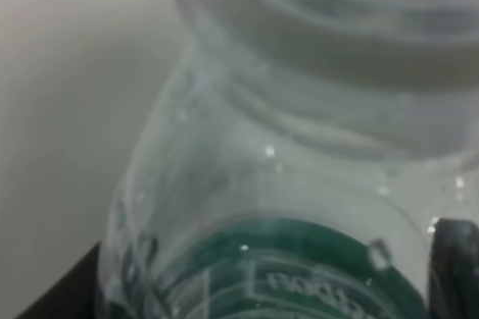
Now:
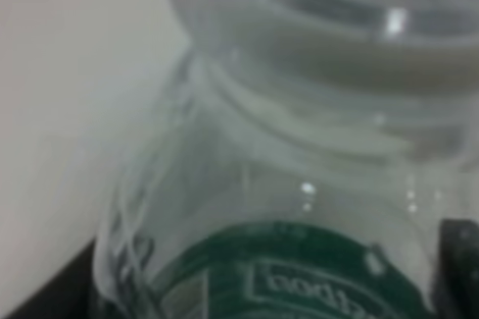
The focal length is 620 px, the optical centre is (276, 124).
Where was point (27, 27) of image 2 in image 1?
out of view
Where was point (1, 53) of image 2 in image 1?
out of view
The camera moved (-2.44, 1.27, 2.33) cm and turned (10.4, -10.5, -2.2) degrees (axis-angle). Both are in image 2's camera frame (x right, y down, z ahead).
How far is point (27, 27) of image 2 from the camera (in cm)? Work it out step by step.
Match in image 1: out of view, so can't triangulate
Depth by eye ≈ 22.9 cm
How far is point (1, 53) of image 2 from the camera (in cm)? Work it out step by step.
Match in image 1: out of view, so can't triangulate
Depth by eye ≈ 21.8 cm
